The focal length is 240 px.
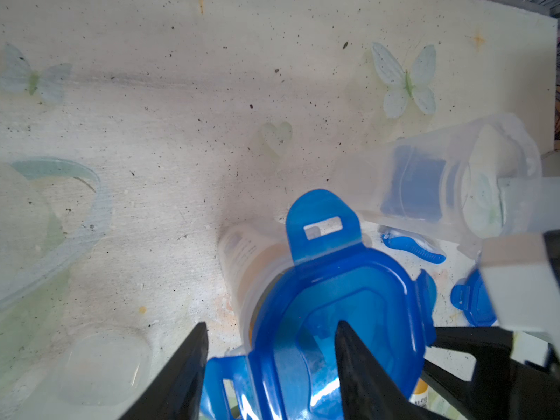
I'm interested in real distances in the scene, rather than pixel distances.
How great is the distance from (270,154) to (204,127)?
0.220 ft

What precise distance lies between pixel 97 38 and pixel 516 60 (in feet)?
1.822

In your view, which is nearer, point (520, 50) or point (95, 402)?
point (95, 402)

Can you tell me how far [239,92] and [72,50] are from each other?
0.132m

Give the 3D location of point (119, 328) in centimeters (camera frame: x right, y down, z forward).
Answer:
(-13.9, 9.5, 20.2)

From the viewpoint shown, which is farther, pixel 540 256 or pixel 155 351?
pixel 155 351

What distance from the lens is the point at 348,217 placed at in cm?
10.4

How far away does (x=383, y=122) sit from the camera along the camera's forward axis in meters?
0.288

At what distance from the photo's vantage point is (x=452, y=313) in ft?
1.176

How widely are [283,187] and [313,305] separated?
6.32 inches

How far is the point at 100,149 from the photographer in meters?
0.187

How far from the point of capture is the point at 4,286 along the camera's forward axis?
172 millimetres

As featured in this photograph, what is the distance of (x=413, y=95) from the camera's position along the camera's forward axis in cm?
30.2

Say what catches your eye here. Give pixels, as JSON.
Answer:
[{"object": "white bottle", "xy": [236, 250]}]

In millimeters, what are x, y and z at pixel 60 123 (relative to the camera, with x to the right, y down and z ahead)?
(-171, -63, 176)

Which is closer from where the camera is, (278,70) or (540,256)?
(540,256)

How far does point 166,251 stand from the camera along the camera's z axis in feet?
0.693

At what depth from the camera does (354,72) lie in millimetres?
268
